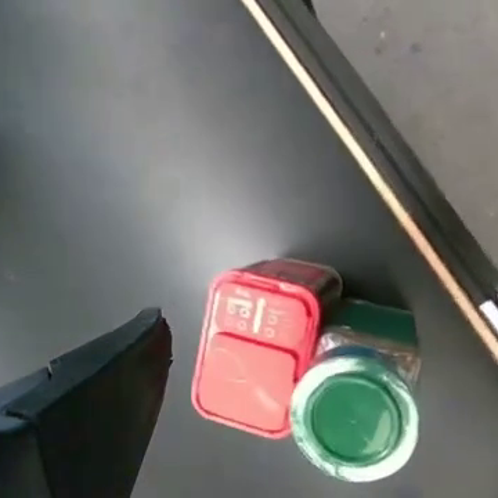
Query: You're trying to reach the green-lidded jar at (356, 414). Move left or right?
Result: right
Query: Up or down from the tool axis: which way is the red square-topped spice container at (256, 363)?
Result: down
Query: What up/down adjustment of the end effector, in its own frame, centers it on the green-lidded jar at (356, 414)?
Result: down 47 mm
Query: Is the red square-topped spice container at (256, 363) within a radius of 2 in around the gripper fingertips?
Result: no
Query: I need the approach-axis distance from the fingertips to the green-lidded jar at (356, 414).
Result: 27 mm
